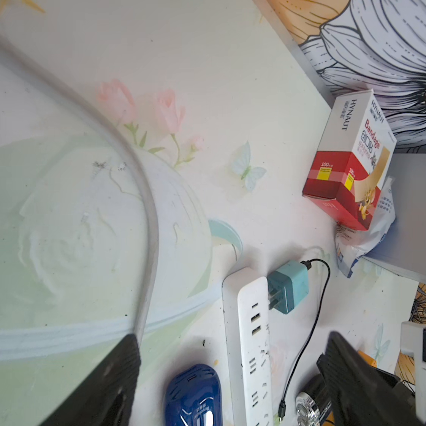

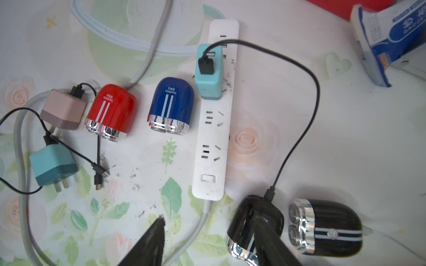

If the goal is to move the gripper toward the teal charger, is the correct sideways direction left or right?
Left.
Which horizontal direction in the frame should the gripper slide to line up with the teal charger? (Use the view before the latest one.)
Right.
